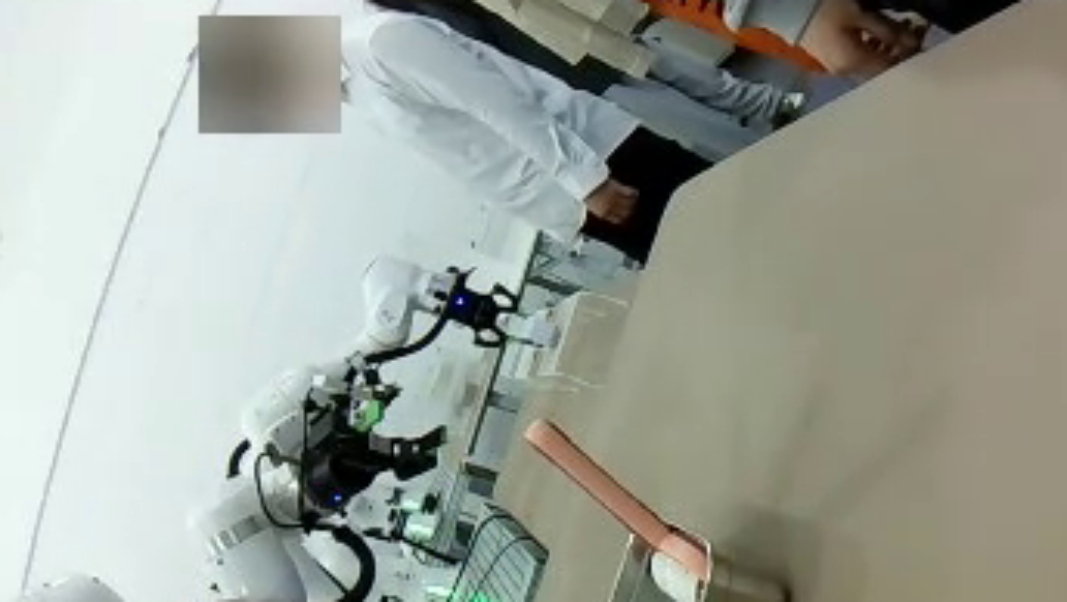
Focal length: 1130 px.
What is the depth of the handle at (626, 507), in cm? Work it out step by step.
True size ≈ 14.5 cm
Opposite edges: (529, 425), (709, 577)
Size in the image = √((709 - 529)² + (577 - 425)²) = 236 px
Distance from the camera = focal length × true size / size in the image = 1130 × 14.5 / 236 = 69.4 cm
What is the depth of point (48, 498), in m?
3.826
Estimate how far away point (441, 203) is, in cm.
421.1
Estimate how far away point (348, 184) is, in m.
4.079
